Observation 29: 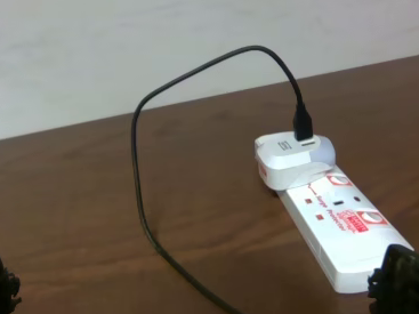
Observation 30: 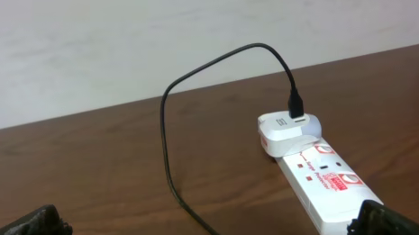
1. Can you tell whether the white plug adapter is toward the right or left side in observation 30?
Right.
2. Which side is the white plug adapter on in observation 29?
Right.
